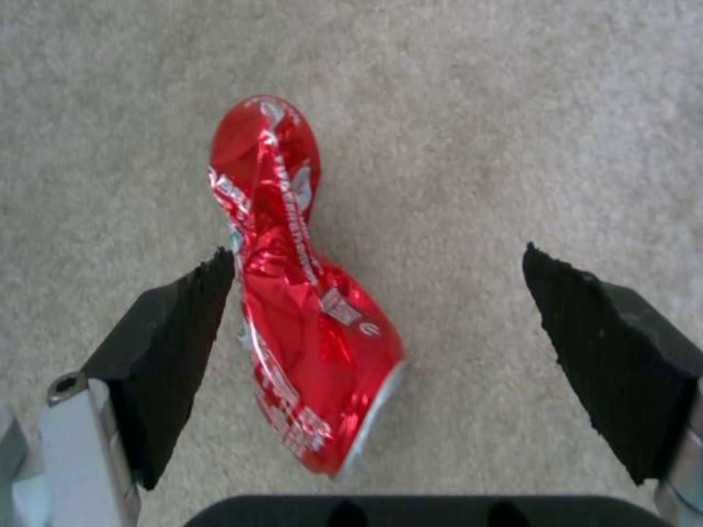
Operator: Has the can at <299, 307> got more than 20 centimeters of space between it and the camera?
[1] No
[2] Yes
Robot: 1
Operator: Has point <173, 494> got more than 41 centimeters of space between it and the camera?
[1] Yes
[2] No
Robot: 2
Operator: Has point <587, 31> got more than 10 centimeters of space between it and the camera?
[1] No
[2] Yes
Robot: 2
Operator: Has point <85, 181> got more than 30 centimeters of space between it and the camera?
[1] Yes
[2] No
Robot: 2
Operator: Has point <440, 485> got more than 30 centimeters of space between it and the camera?
[1] Yes
[2] No
Robot: 2
Operator: Has point <471, 470> got more than 50 centimeters of space between it and the camera?
[1] Yes
[2] No
Robot: 2
Operator: What's the z-distance of point <649, 416> from the camera?
[1] 7.6 centimeters
[2] 12.3 centimeters
Robot: 1
